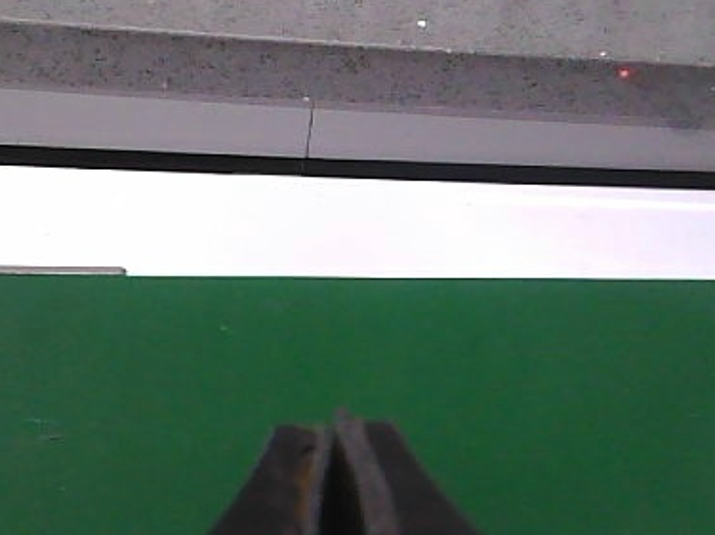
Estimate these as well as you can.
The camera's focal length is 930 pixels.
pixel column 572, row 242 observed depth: 58.1 centimetres
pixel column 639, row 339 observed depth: 41.2 centimetres
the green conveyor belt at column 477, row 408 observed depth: 36.9 centimetres
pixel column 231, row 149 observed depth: 59.1 centimetres
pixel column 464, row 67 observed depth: 55.7 centimetres
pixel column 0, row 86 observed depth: 53.9 centimetres
